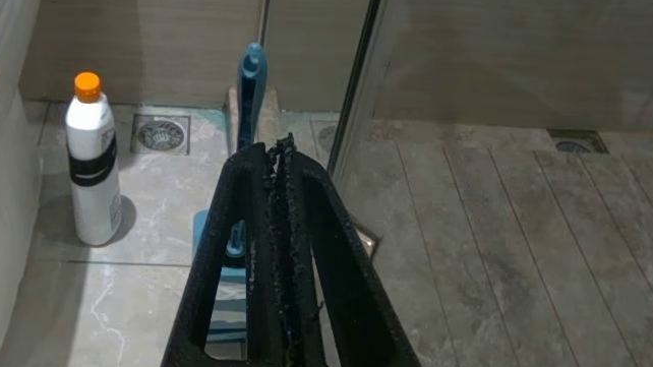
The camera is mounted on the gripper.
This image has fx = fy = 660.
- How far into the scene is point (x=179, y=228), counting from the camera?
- 887 mm.
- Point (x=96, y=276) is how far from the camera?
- 801 mm.
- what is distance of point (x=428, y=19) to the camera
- 458 mm.
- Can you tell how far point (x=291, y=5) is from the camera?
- 893 mm.
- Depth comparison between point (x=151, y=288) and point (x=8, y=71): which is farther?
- Point (x=151, y=288).
